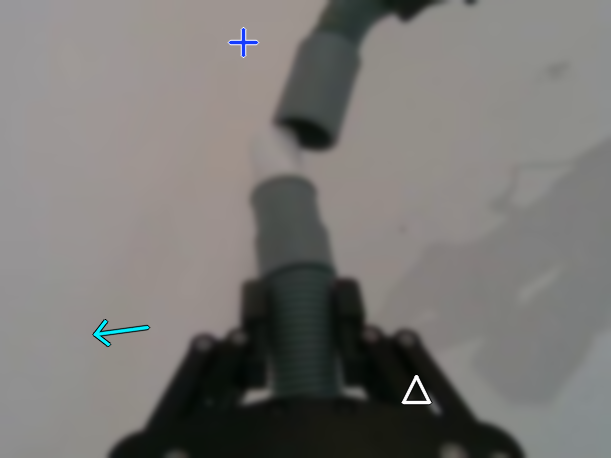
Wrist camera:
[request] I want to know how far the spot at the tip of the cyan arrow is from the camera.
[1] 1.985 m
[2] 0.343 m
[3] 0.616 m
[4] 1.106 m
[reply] 2
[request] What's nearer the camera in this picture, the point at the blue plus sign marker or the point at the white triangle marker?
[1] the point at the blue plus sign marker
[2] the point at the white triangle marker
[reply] 2
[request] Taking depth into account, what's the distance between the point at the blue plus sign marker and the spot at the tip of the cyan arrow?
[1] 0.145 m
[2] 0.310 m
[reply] 2
